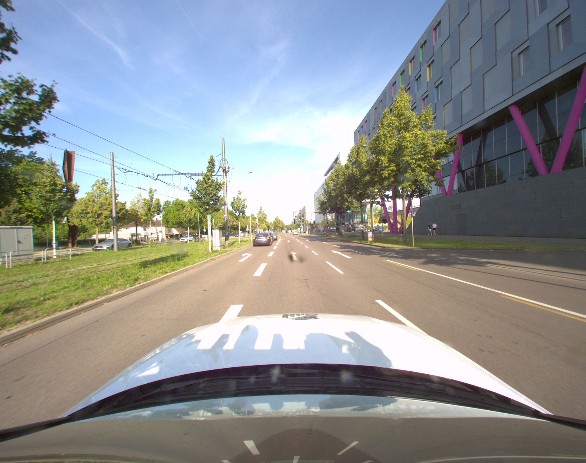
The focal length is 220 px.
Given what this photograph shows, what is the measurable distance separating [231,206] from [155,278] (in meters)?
19.1

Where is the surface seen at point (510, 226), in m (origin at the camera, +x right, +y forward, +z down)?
(19.50, 20.03, -0.30)

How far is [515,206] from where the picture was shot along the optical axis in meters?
19.5

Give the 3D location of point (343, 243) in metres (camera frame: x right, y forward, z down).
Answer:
(5.63, 26.45, 1.63)

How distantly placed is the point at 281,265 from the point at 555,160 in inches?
878

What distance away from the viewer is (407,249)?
1566 centimetres

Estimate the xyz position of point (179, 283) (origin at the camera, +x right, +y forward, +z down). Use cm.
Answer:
(-364, 677, 162)

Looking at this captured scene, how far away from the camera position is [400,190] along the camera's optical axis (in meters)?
17.9

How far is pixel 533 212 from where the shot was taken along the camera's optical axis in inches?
713

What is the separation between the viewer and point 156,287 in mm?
6271

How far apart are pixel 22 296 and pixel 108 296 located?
2.69 metres

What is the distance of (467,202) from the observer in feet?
80.8

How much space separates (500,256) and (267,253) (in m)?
13.3

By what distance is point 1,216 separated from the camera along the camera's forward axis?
31.0 meters

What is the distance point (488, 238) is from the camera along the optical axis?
20.4m

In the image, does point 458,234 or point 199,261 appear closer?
point 199,261

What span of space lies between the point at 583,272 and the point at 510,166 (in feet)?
67.6

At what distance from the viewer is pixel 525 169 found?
66.1 ft

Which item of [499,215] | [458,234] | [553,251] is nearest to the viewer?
[553,251]

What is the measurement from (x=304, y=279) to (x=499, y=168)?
88.6 feet

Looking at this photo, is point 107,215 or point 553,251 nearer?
point 553,251

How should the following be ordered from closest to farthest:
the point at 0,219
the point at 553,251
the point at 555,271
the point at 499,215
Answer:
1. the point at 555,271
2. the point at 553,251
3. the point at 499,215
4. the point at 0,219
